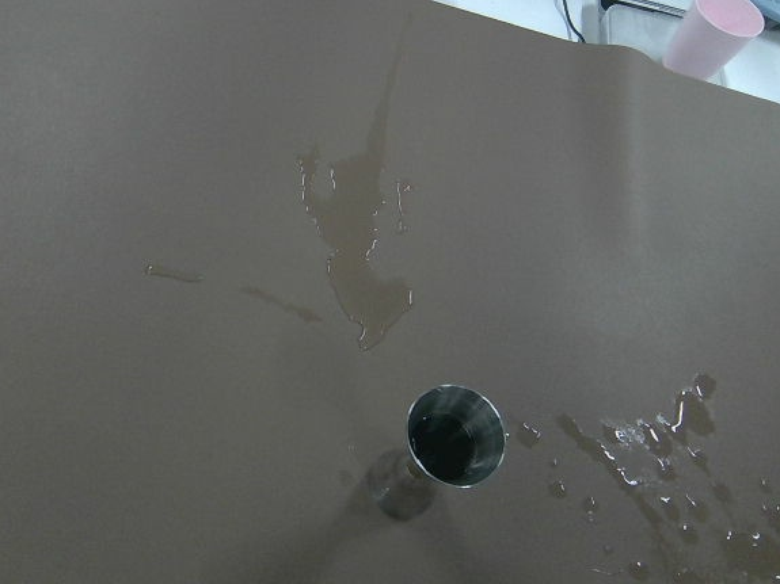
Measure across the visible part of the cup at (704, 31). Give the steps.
Real span ≈ 6.6 cm
Edge pixels: (682, 19), (739, 51)
Span in pixels = √((739 - 682)² + (51 - 19)²) = 65 px
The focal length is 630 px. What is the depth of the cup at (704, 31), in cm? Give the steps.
Depth = focal length · real span / span in pixels = 630 · 6.6 / 65 = 64.0 cm
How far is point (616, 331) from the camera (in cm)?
46.1
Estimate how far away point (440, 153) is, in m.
0.523
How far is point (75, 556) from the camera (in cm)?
34.2
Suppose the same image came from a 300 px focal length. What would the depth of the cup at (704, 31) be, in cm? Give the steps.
Depth = focal length · real span / span in pixels = 300 · 6.6 / 65 = 30.5 cm
